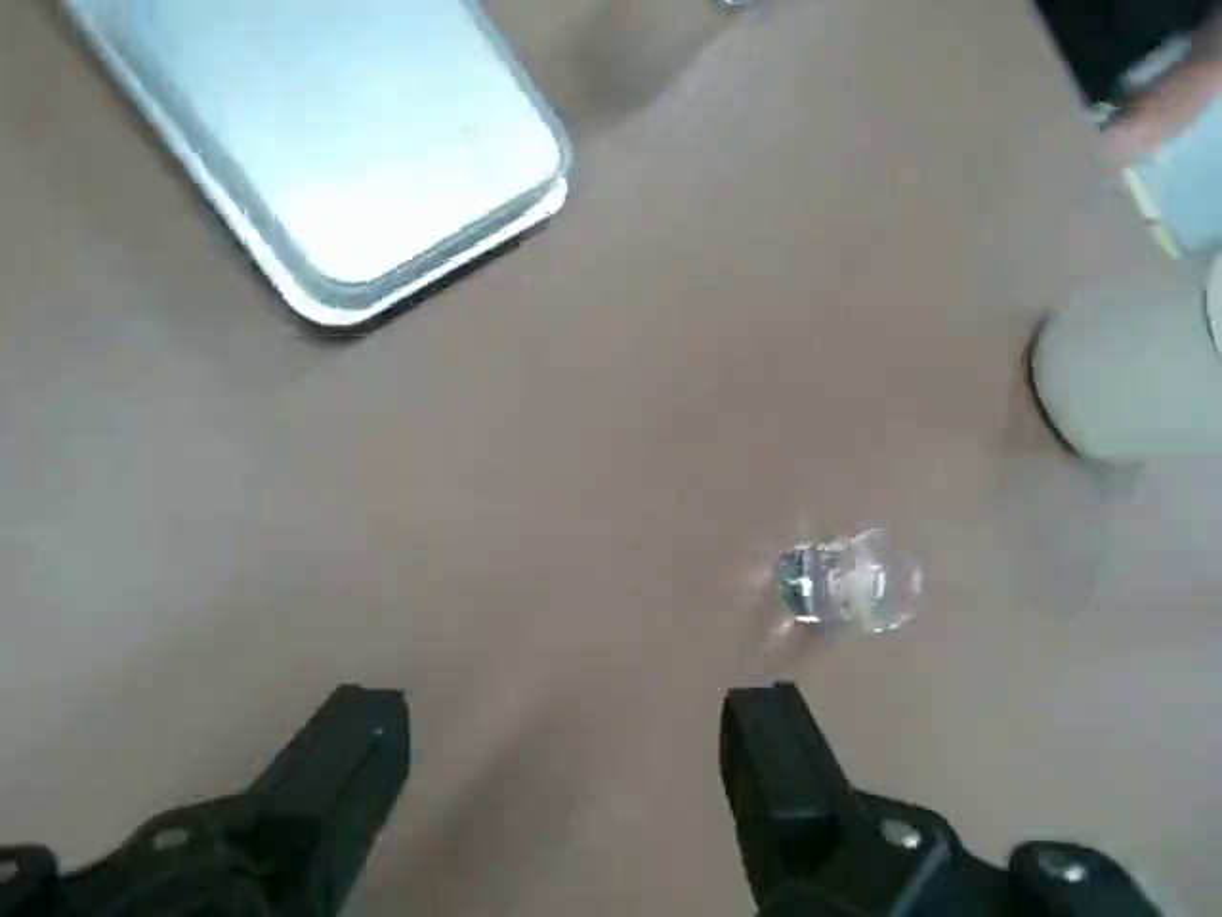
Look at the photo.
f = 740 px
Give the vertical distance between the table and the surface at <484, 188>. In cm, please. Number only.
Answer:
3.2
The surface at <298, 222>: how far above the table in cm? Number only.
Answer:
3.0
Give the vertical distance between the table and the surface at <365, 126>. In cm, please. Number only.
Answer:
3.2
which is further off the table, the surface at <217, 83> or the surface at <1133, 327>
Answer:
surface at <1133, 327>
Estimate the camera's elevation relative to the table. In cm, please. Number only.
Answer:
31.5
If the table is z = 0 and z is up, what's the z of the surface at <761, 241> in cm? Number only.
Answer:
0.0
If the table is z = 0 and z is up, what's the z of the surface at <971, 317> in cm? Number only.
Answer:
0.0
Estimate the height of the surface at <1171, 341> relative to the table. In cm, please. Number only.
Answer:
10.1
